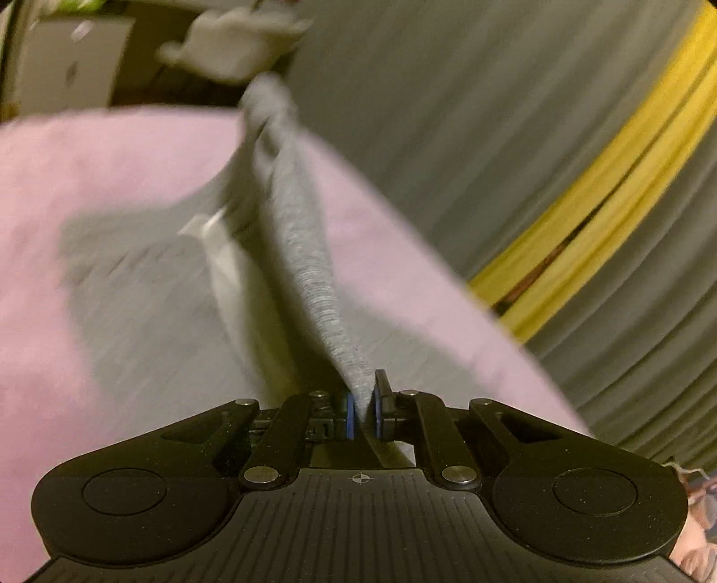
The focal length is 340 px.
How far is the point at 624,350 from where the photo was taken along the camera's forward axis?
106.2 cm

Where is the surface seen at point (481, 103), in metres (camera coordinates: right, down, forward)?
(0.437, -0.734, 1.037)

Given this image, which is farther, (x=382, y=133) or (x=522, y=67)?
(x=382, y=133)

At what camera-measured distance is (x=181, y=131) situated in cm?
29.4

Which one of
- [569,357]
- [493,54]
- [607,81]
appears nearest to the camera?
[607,81]

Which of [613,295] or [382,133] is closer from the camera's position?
[613,295]

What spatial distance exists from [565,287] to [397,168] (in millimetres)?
822

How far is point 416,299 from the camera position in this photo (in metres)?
0.349

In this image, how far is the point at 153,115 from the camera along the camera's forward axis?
0.282 metres

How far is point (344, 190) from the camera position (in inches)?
15.75

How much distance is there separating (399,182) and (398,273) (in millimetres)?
1072

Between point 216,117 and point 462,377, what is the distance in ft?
1.368

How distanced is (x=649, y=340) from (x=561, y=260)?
0.548 meters

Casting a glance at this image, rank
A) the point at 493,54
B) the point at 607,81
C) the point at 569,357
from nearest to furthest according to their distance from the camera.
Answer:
1. the point at 607,81
2. the point at 493,54
3. the point at 569,357

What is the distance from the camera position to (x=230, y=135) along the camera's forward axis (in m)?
0.339

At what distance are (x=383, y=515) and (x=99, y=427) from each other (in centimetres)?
14.5

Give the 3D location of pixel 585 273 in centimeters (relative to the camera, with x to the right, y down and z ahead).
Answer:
(82.2, -9.8, 104.6)

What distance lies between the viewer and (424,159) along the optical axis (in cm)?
123.4

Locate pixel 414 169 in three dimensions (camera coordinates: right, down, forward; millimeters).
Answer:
(205, -526, 1269)

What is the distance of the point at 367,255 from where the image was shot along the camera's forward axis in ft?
1.139

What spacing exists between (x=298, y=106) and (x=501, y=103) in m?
0.935

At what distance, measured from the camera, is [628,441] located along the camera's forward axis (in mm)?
1135

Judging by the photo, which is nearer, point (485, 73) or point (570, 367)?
point (485, 73)
